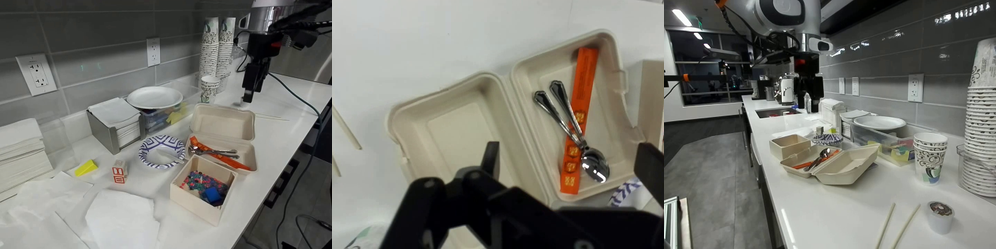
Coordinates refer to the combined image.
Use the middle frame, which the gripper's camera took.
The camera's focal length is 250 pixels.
Any idea how far the orange packet at x=586, y=73 is from the food pack at x=607, y=107, in cm? Reply in plain English.
=> Looks like 6.1 cm.
What distance separates the orange packet at x=586, y=73 from the camera, in cm? Reply in plain English.
=> About 34.3 cm.
Is the silver spoon at x=595, y=163 less than 20 cm from the camera? Answer yes or no.
=> no
Quick one: depth of the food pack at x=607, y=107, in cm? Reply in plain English.
=> 36.0 cm from the camera.
